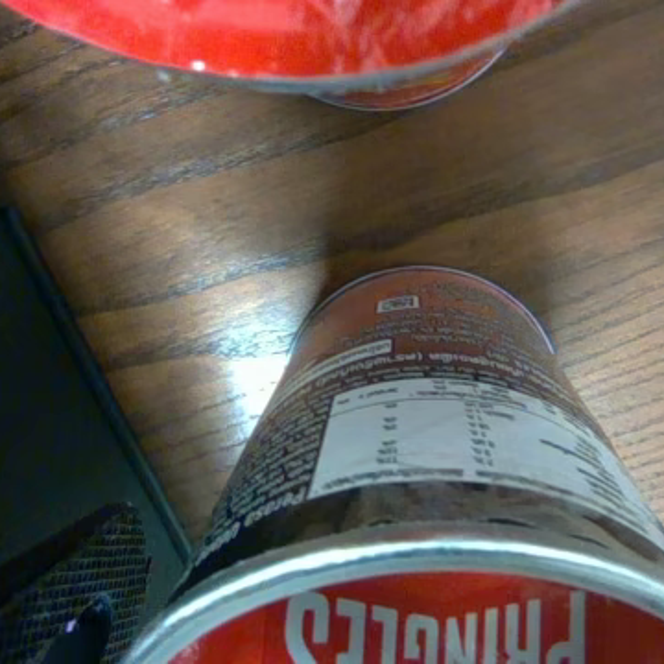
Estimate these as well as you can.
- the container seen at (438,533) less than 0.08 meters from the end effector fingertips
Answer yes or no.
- yes
